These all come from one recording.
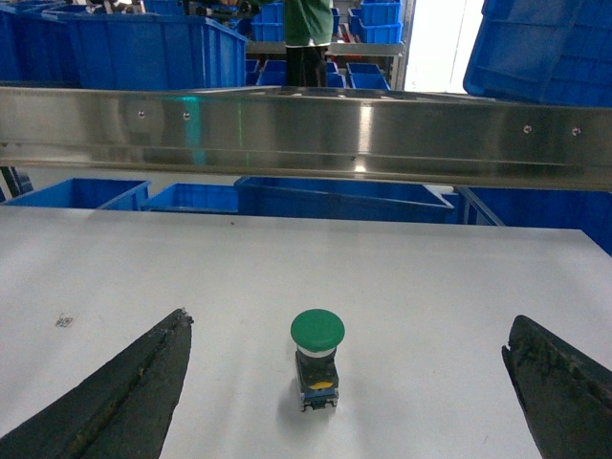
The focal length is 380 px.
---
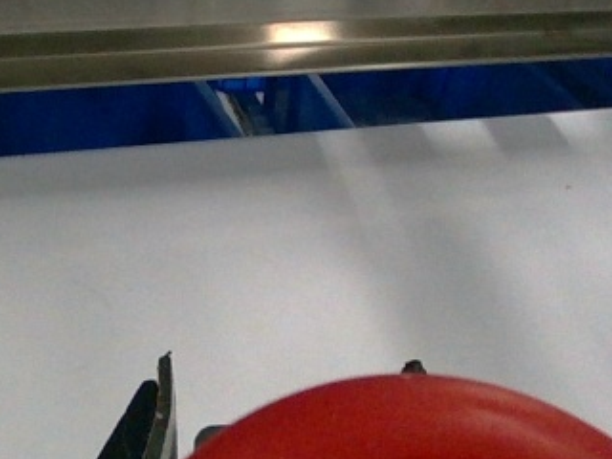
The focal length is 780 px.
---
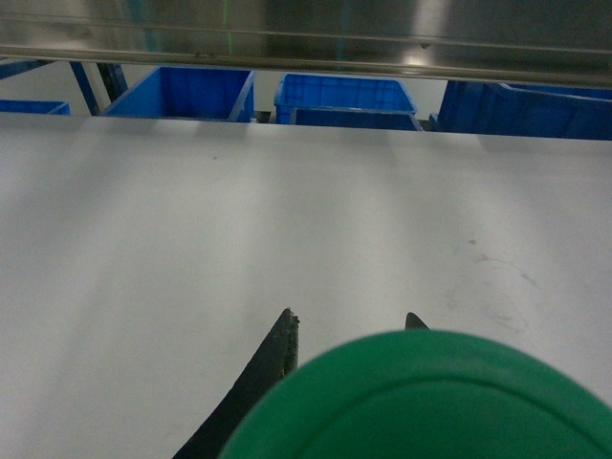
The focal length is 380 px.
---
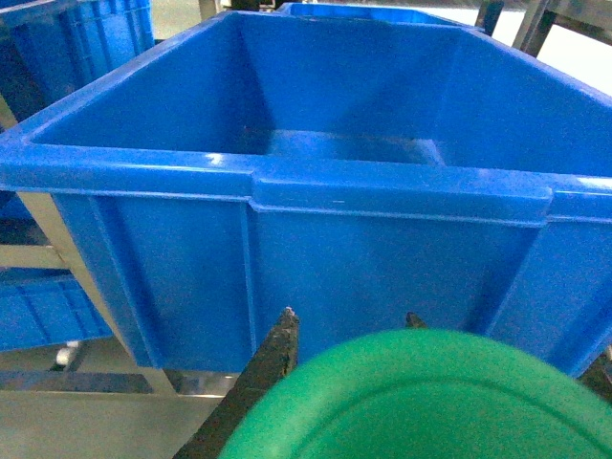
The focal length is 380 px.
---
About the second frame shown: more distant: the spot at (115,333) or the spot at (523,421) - The spot at (115,333)
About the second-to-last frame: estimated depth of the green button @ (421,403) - 57 millimeters
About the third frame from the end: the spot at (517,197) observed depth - 511 millimeters
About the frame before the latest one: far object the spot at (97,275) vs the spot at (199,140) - The spot at (199,140)
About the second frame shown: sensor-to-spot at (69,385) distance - 356 millimeters
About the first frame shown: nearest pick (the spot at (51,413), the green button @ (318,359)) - The spot at (51,413)
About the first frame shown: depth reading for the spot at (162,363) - 83 millimeters
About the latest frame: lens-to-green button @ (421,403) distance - 61 millimeters
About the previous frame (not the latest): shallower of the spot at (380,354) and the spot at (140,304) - The spot at (380,354)
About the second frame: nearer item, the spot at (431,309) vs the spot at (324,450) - The spot at (324,450)
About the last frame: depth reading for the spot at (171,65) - 323 millimeters
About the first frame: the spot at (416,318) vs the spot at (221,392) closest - The spot at (221,392)
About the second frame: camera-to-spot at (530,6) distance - 439 millimeters
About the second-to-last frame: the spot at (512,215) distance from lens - 356 millimeters
